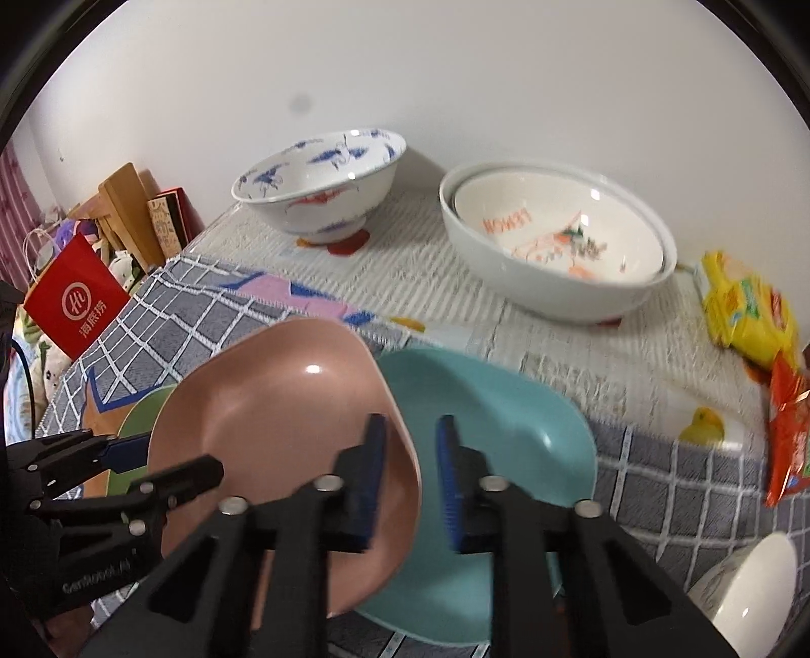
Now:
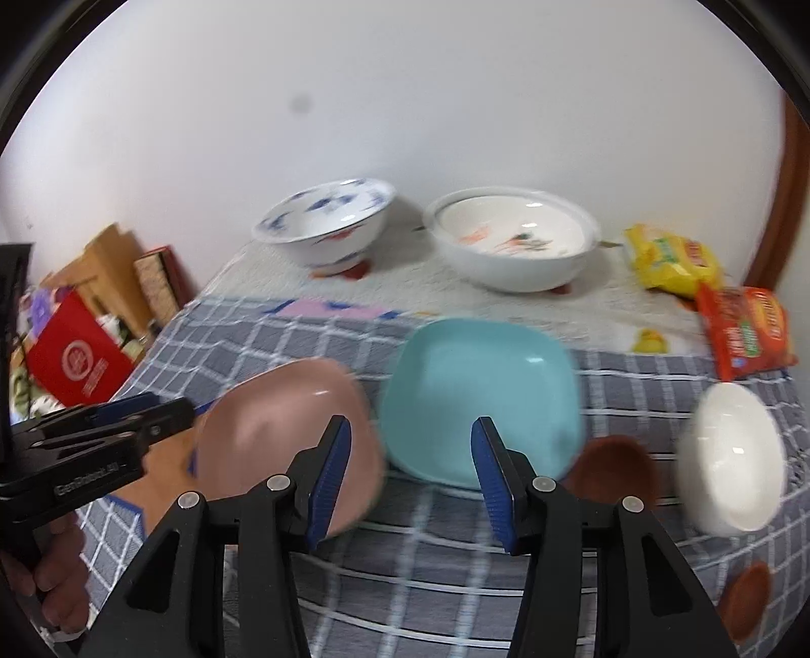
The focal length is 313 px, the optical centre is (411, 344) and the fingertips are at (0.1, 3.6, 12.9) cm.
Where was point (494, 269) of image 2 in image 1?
[520, 279]
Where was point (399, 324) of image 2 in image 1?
[365, 334]
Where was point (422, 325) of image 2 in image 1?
[395, 344]
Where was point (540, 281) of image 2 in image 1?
[581, 308]
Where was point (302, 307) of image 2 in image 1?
[264, 287]
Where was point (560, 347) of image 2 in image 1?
[585, 421]
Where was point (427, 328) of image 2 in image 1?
[400, 351]
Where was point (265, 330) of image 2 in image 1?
[217, 310]
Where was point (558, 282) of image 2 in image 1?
[606, 315]
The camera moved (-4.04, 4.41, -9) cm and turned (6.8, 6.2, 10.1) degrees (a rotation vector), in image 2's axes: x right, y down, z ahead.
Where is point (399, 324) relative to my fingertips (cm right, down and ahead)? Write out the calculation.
Match in image 1: (365, 334)
Lens distortion: small
Without the rotation = (365, 334) rotated by (-6.8, -6.2, -10.1) degrees = (332, 383)
Disparity in x = 332 − 399 = -67 px
Pixels from centre = 332 − 411 = -79 px
Depth = (focal length × move right − pixels from centre × move ahead) / disparity = (313 × (-4.04) − (-79) × (-9)) / (-67) = (-1264.52 − 711) / (-67) = -1975.52 / (-67) = 29.5 cm
Right of the camera = (x − centre x) × depth / focal length = (399 − 411) × 29.5 / 313 = -1.1 cm
Down from the camera = (y − centre y) × depth / focal length = (324 − 344) × 29.5 / 313 = -1.9 cm
From the fingertips = (right, down, depth) − fingertips = (-1.1, -1.9, 29.5) − (0.1, 3.6, 12.9) = (-1.2, -5.5, 16.6) cm
Between the fingers? no
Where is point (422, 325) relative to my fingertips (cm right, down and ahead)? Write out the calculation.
Match in image 1: (395, 344)
Lens distortion: small
Without the rotation = (395, 344) rotated by (-6.8, -6.2, -10.1) degrees = (364, 387)
Disparity in y = 387 − 325 = 62 px
Pixels from centre = 387 − 344 = 43 px
Depth = (focal length × move down − pixels from centre × move ahead) / disparity = (313 × 4.41 − 43 × (-9)) / 62 = (1380.33 − (-387)) / 62 = 1767.33 / 62 = 28.5 cm
Right of the camera = (x − centre x) × depth / focal length = (422 − 411) × 28.5 / 313 = 1.0 cm
Down from the camera = (y − centre y) × depth / focal length = (325 − 344) × 28.5 / 313 = -1.7 cm
From the fingertips = (right, down, depth) − fingertips = (1.0, -1.7, 28.5) − (0.1, 3.6, 12.9) = (0.9, -5.3, 15.6) cm
Between the fingers? no
